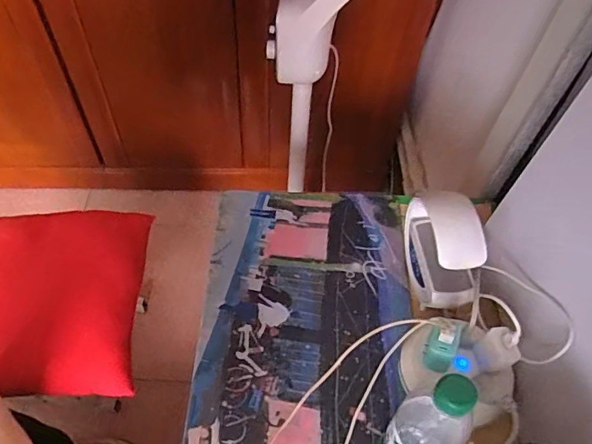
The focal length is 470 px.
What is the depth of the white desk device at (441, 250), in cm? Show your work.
Edges: (445, 191), (445, 309)
Actual size ≈ 15.6 cm
Size in the image = 309 - 191 = 118 px
Distance = focal length × actual size / size in the image = 470 × 15.6 / 118 = 62.1 cm
